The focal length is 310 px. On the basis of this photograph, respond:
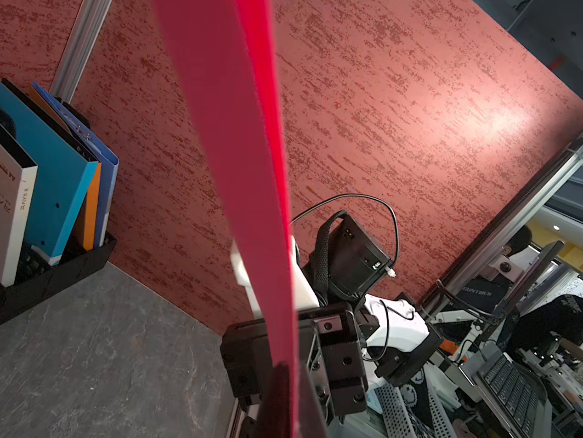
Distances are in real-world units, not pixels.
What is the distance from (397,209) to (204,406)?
0.599 meters

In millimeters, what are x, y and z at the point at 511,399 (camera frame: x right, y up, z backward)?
(470, -359, -680)

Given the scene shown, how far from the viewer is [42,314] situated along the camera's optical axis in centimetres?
60.7

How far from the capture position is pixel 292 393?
0.263 feet

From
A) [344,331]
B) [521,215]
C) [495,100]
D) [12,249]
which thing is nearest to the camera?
[344,331]

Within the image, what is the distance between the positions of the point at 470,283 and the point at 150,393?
2.492ft

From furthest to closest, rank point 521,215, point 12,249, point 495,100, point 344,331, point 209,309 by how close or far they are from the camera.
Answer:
point 209,309 > point 521,215 > point 495,100 > point 12,249 > point 344,331

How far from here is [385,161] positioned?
0.727 meters

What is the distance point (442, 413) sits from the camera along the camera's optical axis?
41.78 inches

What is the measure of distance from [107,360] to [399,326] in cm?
55.8

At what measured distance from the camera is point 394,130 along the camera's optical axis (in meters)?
0.703

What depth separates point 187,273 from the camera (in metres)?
0.856

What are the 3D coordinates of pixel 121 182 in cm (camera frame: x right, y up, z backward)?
(-43.6, 8.8, -78.6)

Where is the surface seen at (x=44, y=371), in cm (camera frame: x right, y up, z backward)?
(-42.4, -24.3, -54.1)

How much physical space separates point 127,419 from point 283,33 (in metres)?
0.767

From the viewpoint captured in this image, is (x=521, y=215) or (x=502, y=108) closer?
(x=502, y=108)

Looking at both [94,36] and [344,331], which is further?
[94,36]

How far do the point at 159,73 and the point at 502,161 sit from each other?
2.667ft

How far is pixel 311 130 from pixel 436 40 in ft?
1.028

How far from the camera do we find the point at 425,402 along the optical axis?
1.067 m

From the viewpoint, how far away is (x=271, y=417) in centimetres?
7.4

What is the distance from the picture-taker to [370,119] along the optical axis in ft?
2.293

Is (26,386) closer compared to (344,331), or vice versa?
(344,331)
